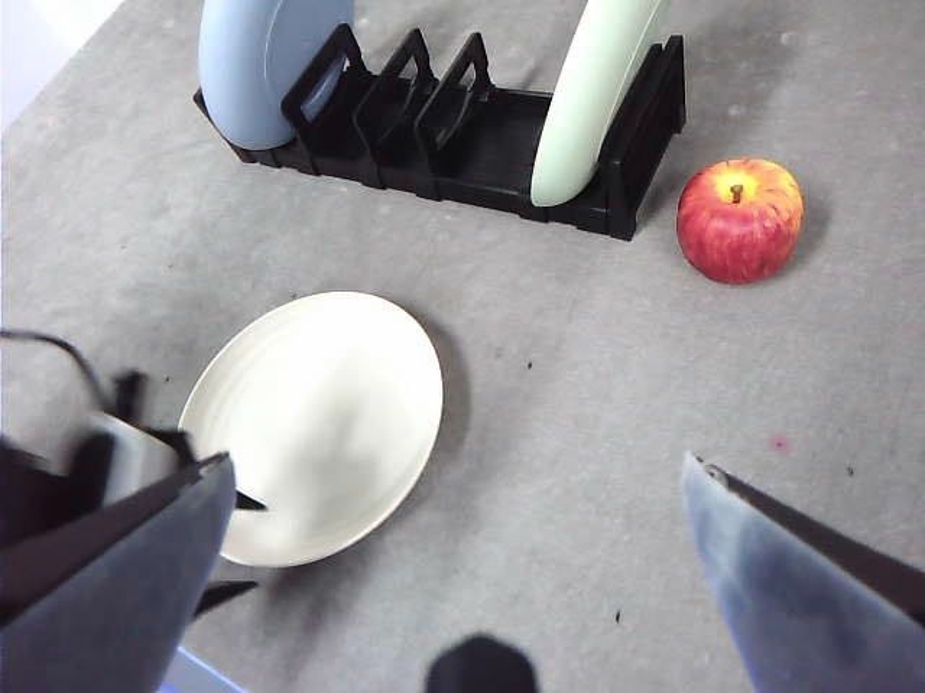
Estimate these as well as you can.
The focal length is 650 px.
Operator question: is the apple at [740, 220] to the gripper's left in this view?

No

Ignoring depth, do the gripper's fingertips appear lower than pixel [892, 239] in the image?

Yes

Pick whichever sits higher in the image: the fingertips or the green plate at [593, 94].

The green plate at [593, 94]

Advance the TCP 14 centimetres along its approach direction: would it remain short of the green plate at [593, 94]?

Yes

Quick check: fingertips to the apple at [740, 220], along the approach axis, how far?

26.0 centimetres

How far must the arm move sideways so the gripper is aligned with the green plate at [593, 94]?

Right 6.4 centimetres

